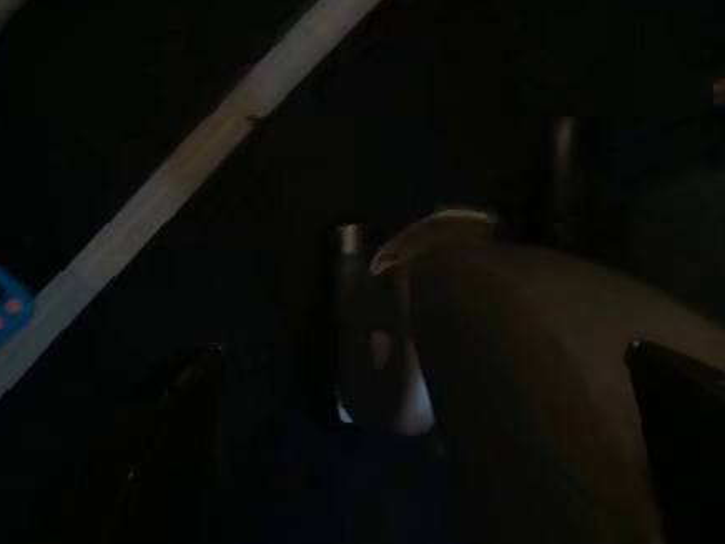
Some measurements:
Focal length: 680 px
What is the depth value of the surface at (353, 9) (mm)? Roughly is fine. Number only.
598
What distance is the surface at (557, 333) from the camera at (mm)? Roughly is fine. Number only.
153
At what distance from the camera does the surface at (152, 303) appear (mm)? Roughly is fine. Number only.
589
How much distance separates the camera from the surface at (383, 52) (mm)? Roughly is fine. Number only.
605
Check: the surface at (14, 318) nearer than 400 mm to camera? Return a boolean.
False
